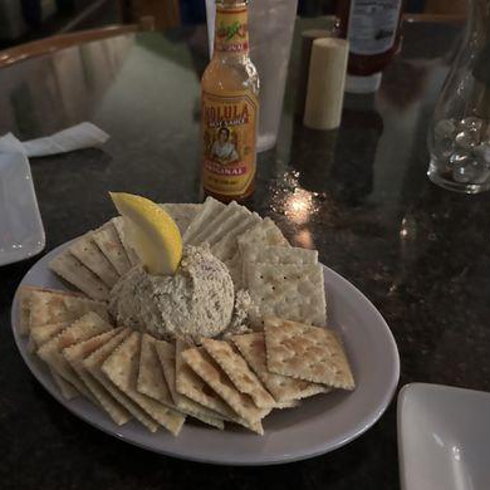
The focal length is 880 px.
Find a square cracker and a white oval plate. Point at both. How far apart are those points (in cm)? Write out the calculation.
Square cracker: pixel (111, 386), depth ≈ 50.4 cm
White oval plate: pixel (283, 424), depth ≈ 51.2 cm
Gap in the image plane ≈ 10.2 cm
Depth gap = 51.2 − 50.4 = 0.8 cm
Distance = √(gap in the image plane² + depth gap²) = √(10.2² + 0.8²) = 10.2 cm
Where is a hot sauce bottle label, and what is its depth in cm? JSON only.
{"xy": [229, 142], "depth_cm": 68.8}
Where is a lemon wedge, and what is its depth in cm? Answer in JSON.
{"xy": [150, 233], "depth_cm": 54.0}
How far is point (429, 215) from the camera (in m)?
0.733
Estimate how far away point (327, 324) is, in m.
0.569
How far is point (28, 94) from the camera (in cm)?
95.4
